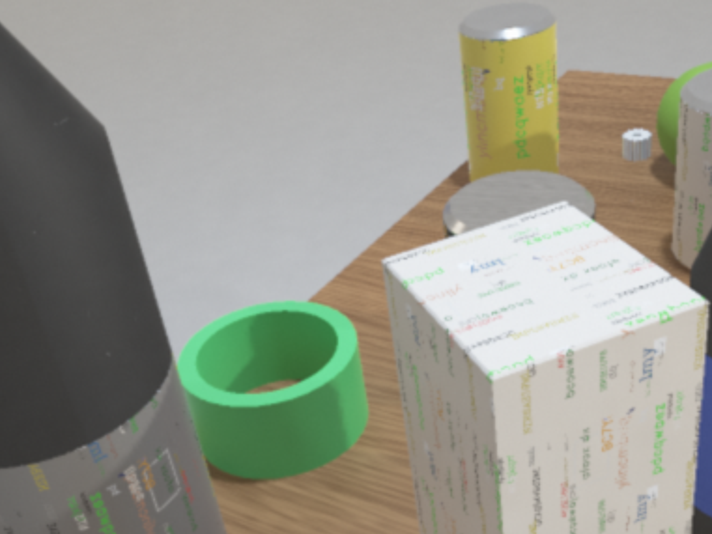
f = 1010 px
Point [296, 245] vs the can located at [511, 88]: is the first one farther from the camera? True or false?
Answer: true
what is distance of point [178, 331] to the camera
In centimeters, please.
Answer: I'd estimate 229.3 centimeters.
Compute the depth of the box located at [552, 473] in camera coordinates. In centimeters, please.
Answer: About 27.8 centimeters from the camera.
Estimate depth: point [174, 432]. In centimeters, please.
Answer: Maybe 33.1 centimeters.
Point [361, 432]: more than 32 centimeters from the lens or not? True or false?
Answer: true
